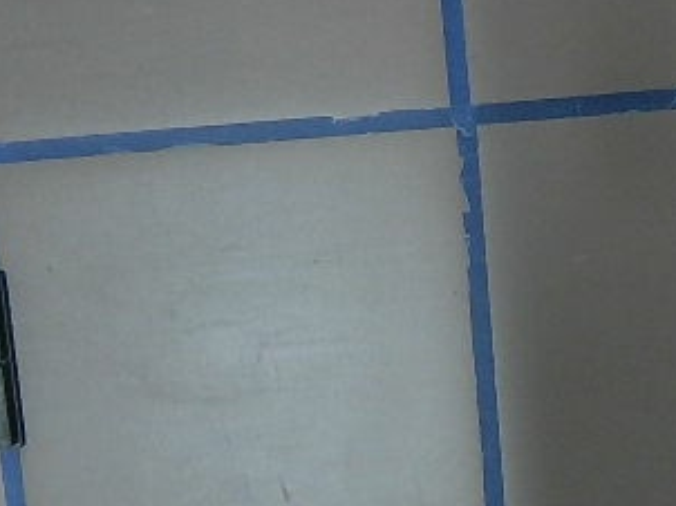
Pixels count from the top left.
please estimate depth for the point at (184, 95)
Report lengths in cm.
50.7 centimeters

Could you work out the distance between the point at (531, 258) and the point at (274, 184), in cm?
13.0 centimeters

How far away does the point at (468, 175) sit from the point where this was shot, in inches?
19.6 inches

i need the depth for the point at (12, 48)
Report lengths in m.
0.512 meters

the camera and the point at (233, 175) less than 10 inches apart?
no

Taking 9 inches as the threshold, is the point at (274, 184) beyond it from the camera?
yes

